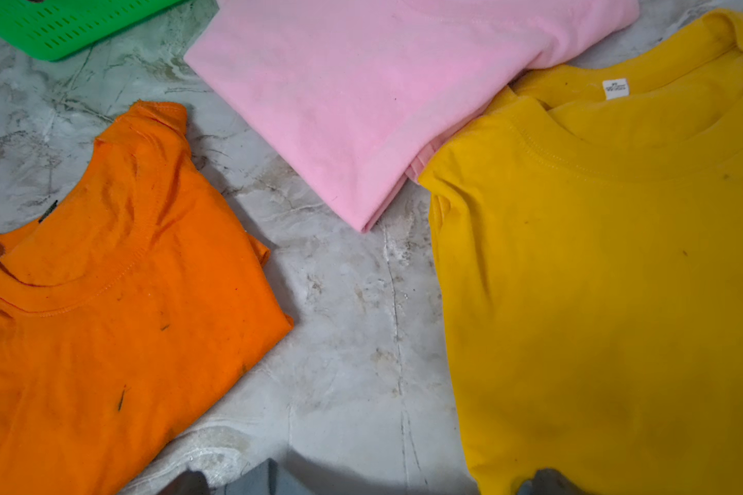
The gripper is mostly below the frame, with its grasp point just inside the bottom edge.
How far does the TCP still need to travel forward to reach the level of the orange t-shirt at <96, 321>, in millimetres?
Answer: 143 mm ahead.
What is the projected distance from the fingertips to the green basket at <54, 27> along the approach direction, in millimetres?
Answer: Around 308 mm forward.
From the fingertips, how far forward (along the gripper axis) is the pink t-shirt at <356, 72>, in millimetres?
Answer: Around 229 mm forward.
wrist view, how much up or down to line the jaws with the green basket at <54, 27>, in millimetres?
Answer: Offset is 146 mm up.
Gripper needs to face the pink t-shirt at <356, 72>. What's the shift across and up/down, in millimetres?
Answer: I'd say 13 mm to the left and 108 mm up.
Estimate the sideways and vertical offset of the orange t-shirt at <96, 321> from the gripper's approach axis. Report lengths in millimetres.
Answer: To center the orange t-shirt at <96, 321> on the tool axis, the gripper moves 194 mm to the left and 38 mm down.
